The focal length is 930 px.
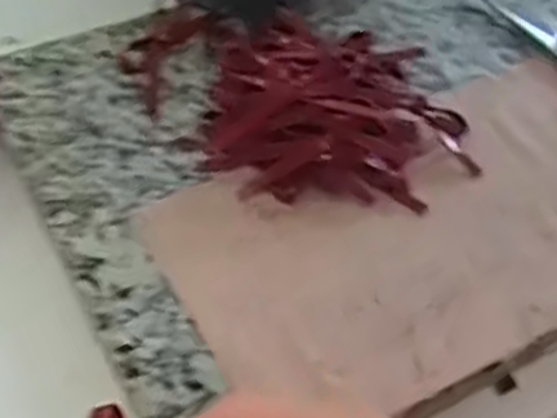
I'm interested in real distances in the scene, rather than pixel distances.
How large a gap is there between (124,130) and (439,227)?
0.169m

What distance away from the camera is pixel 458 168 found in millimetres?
484

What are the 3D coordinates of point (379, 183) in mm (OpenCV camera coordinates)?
(52, -13, 476)

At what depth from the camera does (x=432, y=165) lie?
1.586 ft

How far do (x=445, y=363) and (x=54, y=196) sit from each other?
203mm

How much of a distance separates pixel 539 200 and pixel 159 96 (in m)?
0.210

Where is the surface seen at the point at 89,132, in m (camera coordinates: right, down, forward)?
(-0.097, -0.039, 0.488)

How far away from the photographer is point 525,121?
1.668ft

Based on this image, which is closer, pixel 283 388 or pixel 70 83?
pixel 283 388

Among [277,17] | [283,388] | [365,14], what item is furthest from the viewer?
[365,14]

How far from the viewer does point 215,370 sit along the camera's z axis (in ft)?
1.350

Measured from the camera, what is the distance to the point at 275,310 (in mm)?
427

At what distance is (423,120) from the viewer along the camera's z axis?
1.589ft

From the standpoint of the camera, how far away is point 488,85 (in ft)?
1.704

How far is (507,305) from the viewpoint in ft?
1.435

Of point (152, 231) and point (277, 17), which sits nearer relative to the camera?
point (152, 231)

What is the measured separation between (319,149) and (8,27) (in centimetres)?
22.0

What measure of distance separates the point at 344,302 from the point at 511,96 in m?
0.170

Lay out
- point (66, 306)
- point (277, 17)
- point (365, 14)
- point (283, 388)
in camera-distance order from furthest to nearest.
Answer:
point (365, 14) > point (277, 17) > point (66, 306) > point (283, 388)

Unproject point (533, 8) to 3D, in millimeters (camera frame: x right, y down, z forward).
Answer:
(155, -122, 560)

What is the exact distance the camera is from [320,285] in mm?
437

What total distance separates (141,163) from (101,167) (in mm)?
20
